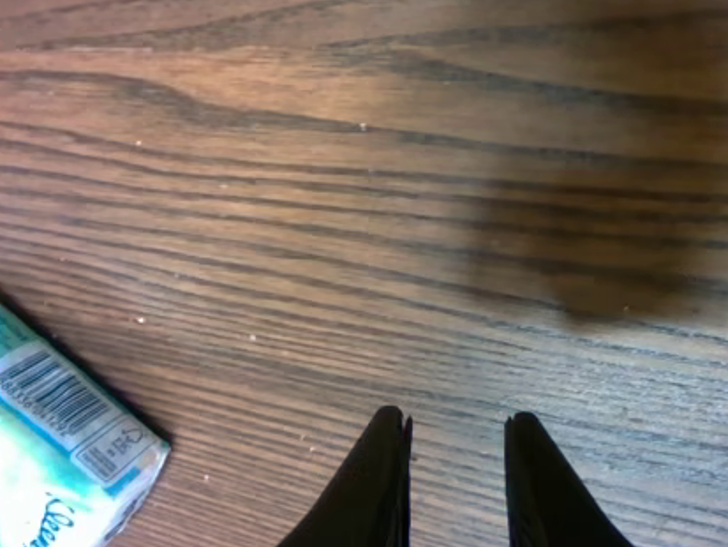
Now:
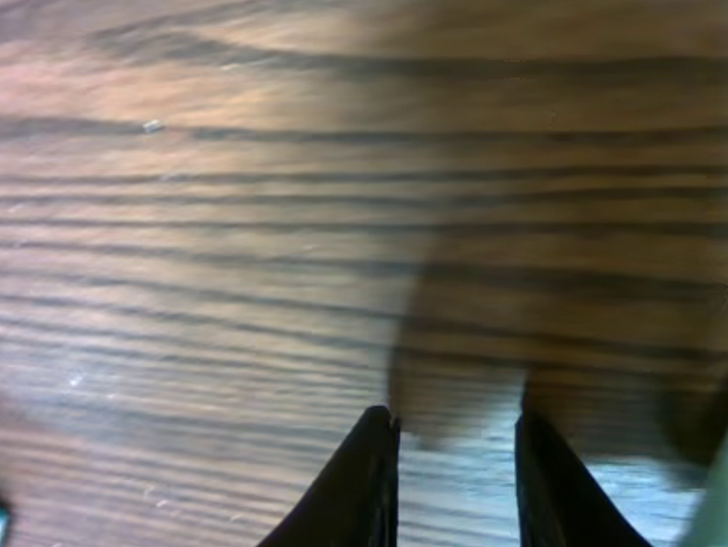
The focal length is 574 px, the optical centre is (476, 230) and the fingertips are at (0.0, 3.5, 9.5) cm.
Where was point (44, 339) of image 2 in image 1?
[231, 299]
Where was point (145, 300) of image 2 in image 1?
[330, 275]
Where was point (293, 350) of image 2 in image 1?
[461, 328]
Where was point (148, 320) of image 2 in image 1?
[330, 291]
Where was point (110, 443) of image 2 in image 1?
[274, 393]
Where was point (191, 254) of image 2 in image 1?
[382, 239]
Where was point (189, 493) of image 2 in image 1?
[339, 442]
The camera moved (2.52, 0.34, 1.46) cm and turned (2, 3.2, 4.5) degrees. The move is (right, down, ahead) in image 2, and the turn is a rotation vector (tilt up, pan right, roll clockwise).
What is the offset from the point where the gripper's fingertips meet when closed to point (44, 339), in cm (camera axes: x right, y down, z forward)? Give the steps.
In image 1: (231, 299)
Lens distortion: small
With the camera's turn undone = (231, 299) rotated by (-2, -3.2, -4.5) degrees = (198, 342)
Parallax in x = 198 - 44 = 154 px
Pixels from centre = 198 - 476 = -278 px
Depth = (focal length × move right - pixels from centre × move ahead) / parallax = (574 × 2.52 - (-278) × 1.46) / 154 = (1446.48 - (-405.88)) / 154 = 1852.36 / 154 = 12.0 cm
Right of the camera = (x - centre x) × depth / focal length = (44 - 476) × 12.0 / 574 = -9.0 cm
Down from the camera = (y - centre y) × depth / focal length = (339 - 230) × 12.0 / 574 = 2.3 cm
Offset = (right, down, depth) - fingertips = (-9.0, 2.3, 12.0) - (0.0, 3.5, 9.5) = (-9.0, -1.2, 2.5) cm
Would the fingertips close on that exact spot? no
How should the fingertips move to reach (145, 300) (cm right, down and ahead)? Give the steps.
In image 1: (330, 275)
Lens distortion: small
With the camera's turn undone = (330, 275) rotated by (-2, -3.2, -4.5) degrees = (300, 309)
Parallax in x = 300 - 145 = 155 px
Pixels from centre = 300 - 476 = -176 px
Depth = (focal length × move right - pixels from centre × move ahead) / parallax = (574 × 2.52 - (-176) × 1.46) / 155 = (1446.48 - (-256.96)) / 155 = 1703.44 / 155 = 11.0 cm
Right of the camera = (x - centre x) × depth / focal length = (145 - 476) × 11.0 / 574 = -6.3 cm
Down from the camera = (y - centre y) × depth / focal length = (300 - 230) × 11.0 / 574 = 1.3 cm
Offset = (right, down, depth) - fingertips = (-6.3, 1.3, 11.0) - (0.0, 3.5, 9.5) = (-6.3, -2.2, 1.5) cm
Would the fingertips close on that exact spot? no
